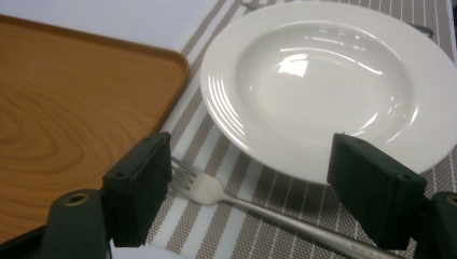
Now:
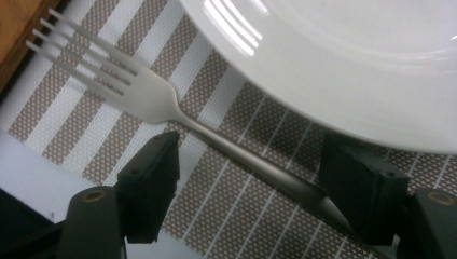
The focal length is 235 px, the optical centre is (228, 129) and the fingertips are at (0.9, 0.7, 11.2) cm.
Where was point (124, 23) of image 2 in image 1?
[184, 149]
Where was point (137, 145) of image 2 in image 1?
[201, 221]
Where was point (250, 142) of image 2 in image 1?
[272, 207]
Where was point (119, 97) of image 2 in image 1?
[187, 191]
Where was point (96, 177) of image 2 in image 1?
[176, 246]
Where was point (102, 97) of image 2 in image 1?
[175, 193]
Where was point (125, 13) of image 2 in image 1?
[184, 144]
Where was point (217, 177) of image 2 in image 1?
[256, 233]
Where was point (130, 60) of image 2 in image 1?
[192, 169]
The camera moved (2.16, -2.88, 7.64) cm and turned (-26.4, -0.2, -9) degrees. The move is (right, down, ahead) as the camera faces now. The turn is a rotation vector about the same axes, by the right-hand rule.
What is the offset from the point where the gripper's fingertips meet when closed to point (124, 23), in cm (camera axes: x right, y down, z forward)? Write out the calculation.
In image 1: (184, 149)
Lens distortion: small
Without the rotation = (184, 149) rotated by (26.4, 0.2, 9) degrees = (188, 29)
Shift in x = 188 − 124 = 64 px
Pixels from centre = 188 − 228 = -40 px
Depth = (focal length × move right − pixels from centre × move ahead) / shift = (235 × 2.16 − (-40) × 7.64) / 64 = (507.6 − (-305.6)) / 64 = 813.2 / 64 = 12.7 cm
Right of the camera = (x − centre x) × depth / focal length = (124 − 228) × 12.7 / 235 = -5.6 cm
Down from the camera = (y − centre y) × depth / focal length = (23 − 129) × 12.7 / 235 = -5.7 cm
From the fingertips = (right, down, depth) − fingertips = (-5.6, -5.7, 12.7) − (0.9, 0.7, 11.2) = (-6.5, -6.4, 1.5) cm
Between the fingers? no
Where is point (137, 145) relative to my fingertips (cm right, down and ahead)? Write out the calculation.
In image 1: (201, 221)
Lens distortion: small
Without the rotation = (201, 221) rotated by (26.4, 0.2, 9) degrees = (199, 104)
Shift in x = 199 − 137 = 62 px
Pixels from centre = 199 − 228 = -29 px
Depth = (focal length × move right − pixels from centre × move ahead) / shift = (235 × 2.16 − (-29) × 7.64) / 62 = (507.6 − (-221.56)) / 62 = 729.16 / 62 = 11.8 cm
Right of the camera = (x − centre x) × depth / focal length = (137 − 228) × 11.8 / 235 = -4.6 cm
Down from the camera = (y − centre y) × depth / focal length = (145 − 129) × 11.8 / 235 = 0.8 cm
From the fingertips = (right, down, depth) − fingertips = (-4.6, 0.8, 11.8) − (0.9, 0.7, 11.2) = (-5.5, 0.1, 0.6) cm
Between the fingers? no
